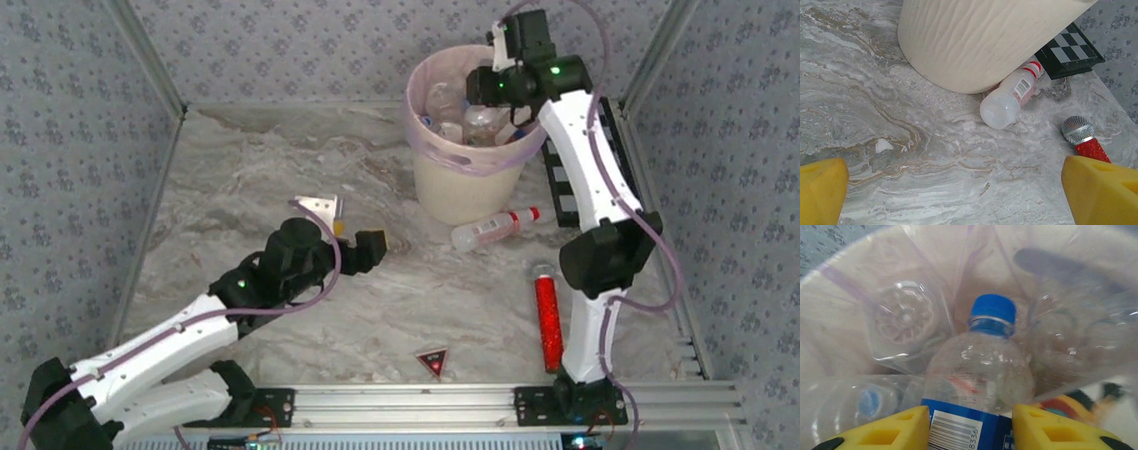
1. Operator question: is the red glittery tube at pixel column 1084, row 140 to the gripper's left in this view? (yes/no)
no
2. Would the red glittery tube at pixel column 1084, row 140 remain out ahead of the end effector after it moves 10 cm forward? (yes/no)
yes
